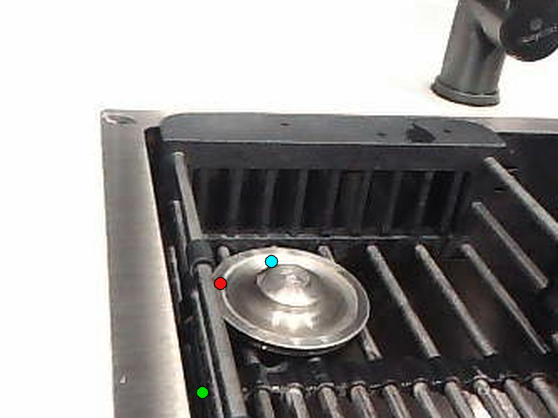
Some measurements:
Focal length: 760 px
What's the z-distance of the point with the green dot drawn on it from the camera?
About 28.9 cm from the camera.
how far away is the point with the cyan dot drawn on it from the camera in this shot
Its depth is about 43.4 cm.
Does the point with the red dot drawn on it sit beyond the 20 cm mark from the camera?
yes
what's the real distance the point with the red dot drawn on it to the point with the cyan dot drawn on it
My estimate is 3.6 cm.
